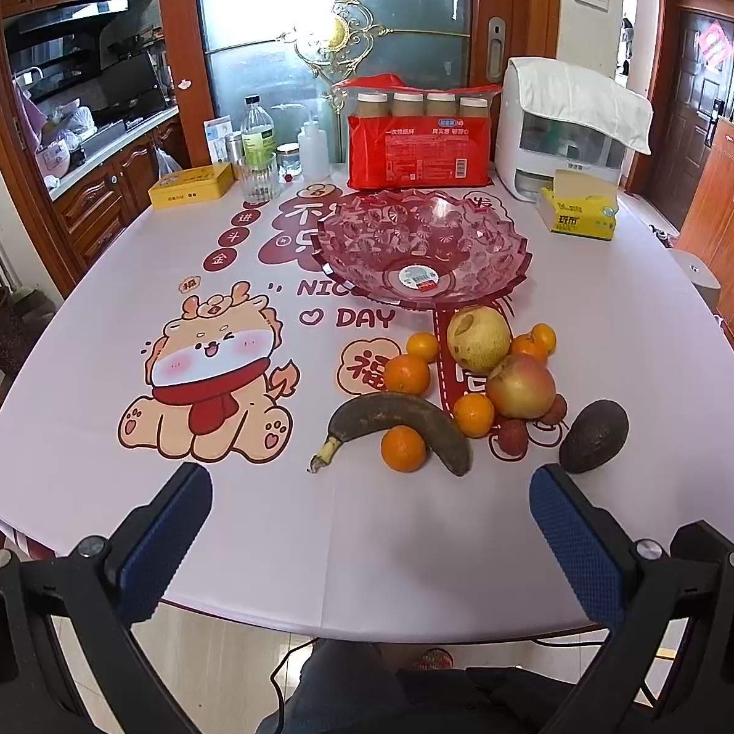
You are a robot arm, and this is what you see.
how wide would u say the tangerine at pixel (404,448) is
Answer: approximately 1.5 in
